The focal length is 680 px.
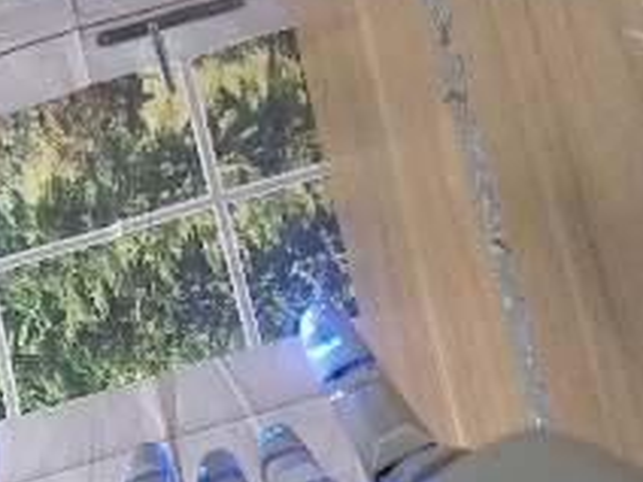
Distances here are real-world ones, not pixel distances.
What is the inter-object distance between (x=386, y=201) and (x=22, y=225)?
293 mm

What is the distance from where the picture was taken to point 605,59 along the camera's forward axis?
210mm

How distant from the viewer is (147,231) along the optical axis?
535 mm

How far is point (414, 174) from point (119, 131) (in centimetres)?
28.3

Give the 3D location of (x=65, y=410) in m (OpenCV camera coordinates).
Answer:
(-0.196, 0.118, 0.484)

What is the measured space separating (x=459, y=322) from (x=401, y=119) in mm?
101

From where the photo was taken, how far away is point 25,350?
494mm

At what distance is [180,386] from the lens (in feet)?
1.66

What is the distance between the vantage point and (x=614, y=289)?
0.717ft

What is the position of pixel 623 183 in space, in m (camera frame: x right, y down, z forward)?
(0.079, -0.012, 0.209)

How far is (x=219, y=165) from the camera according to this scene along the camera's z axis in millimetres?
557

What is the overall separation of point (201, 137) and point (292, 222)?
9.7cm

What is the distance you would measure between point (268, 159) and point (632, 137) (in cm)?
38.3

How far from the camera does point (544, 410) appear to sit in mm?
269

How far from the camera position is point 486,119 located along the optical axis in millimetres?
281

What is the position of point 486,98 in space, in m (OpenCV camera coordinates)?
(0.057, -0.045, 0.279)

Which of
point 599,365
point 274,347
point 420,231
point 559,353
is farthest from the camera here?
point 274,347

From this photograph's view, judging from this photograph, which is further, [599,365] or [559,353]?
[559,353]

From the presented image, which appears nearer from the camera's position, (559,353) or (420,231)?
(559,353)

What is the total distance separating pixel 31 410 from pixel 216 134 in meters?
0.25

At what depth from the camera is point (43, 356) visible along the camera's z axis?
1.623ft

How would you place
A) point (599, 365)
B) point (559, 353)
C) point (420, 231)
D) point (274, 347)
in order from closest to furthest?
point (599, 365) < point (559, 353) < point (420, 231) < point (274, 347)
